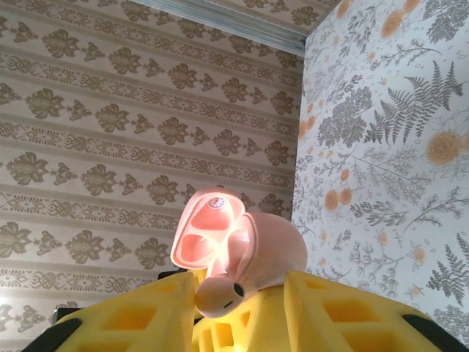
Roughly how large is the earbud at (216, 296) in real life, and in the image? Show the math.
Real size ≈ 1.5 cm
Opposite edges: (200, 313), (233, 280)
Size in pixels = √((233 - 200)² + (313 - 280)²) = 47 px
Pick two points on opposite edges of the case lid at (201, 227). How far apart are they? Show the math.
Real size ≈ 2.0 cm
Opposite edges: (181, 217), (227, 240)
Size in pixels = √((227 - 181)² + (240 - 217)²) = 51 px
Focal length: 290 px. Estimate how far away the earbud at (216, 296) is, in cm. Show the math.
Distance = focal length × real size / size in pixels = 290 × 1.5 / 47 = 9.3 cm
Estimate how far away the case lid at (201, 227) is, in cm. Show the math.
Distance = focal length × real size / size in pixels = 290 × 2.0 / 51 = 11.4 cm
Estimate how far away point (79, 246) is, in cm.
58.6
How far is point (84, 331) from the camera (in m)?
0.06
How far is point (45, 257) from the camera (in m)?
0.56
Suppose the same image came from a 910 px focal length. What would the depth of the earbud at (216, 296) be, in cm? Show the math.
Distance = focal length × real size / size in pixels = 910 × 1.5 / 47 = 29.0 cm
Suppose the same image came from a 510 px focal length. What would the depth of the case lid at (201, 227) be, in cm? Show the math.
Distance = focal length × real size / size in pixels = 510 × 2.0 / 51 = 20.0 cm
